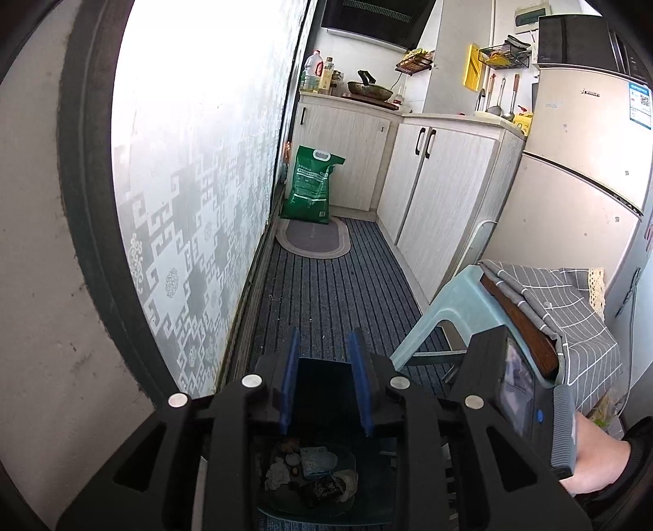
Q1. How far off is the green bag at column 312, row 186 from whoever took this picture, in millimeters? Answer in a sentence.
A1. Its depth is about 1317mm.

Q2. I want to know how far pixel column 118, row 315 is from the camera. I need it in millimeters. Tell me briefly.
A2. Approximately 99mm.

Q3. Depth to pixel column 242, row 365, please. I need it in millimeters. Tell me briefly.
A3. Roughly 538mm from the viewpoint.

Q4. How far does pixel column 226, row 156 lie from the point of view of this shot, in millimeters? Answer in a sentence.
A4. That's 313mm.

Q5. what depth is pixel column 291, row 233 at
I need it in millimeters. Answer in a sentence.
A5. The depth is 1237mm.

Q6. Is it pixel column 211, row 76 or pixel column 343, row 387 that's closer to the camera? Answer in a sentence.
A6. Pixel column 211, row 76 is closer.

